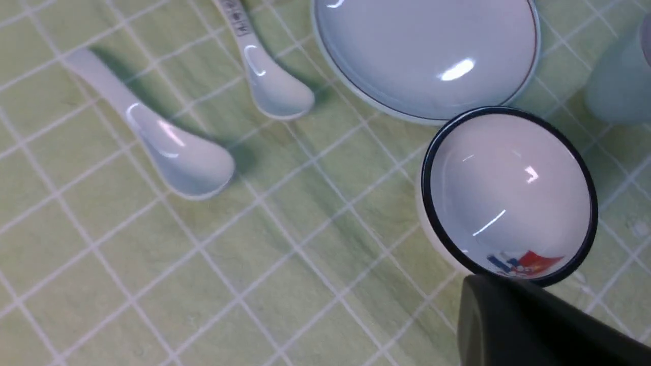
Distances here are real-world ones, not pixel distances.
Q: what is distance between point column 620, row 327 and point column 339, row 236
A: 20.7 cm
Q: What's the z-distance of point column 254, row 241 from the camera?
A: 29.3 cm
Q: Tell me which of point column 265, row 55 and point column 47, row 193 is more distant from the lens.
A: Point column 265, row 55
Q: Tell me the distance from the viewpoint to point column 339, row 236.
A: 30.4 cm
